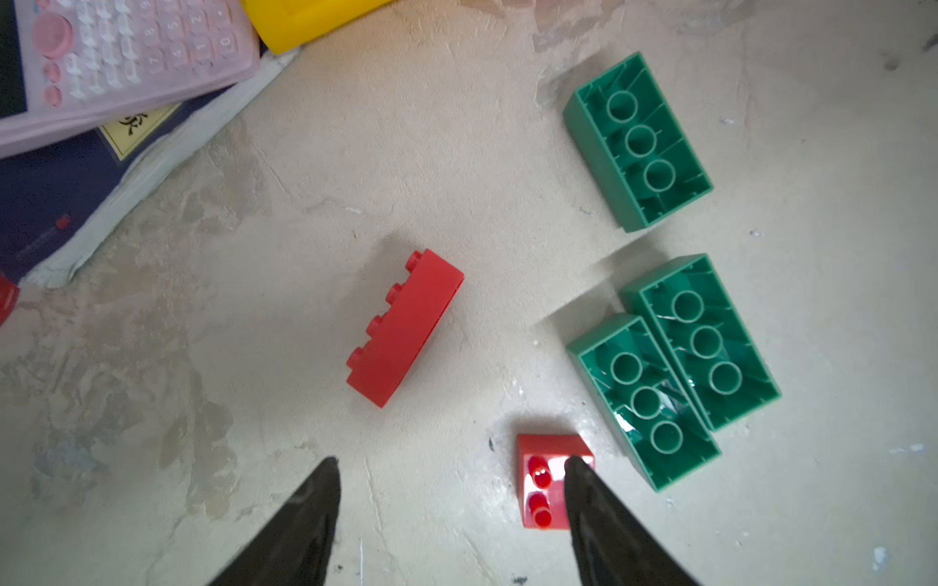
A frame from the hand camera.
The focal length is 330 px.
Operator: Which way, up or down in the image, would the small red plastic brick at pixel x=398, y=332 have to slide to end up at the calculator at pixel x=99, y=62?
Robot: up
Operator: To bring the calculator at pixel x=99, y=62 to the small red plastic brick at pixel x=398, y=332, should the robot move it toward the left or the right side of the image?
Robot: right
Operator: if the fingers only open to 2 inches, is the small red plastic brick at pixel x=398, y=332 narrow enough for them? Return a boolean.
Robot: true
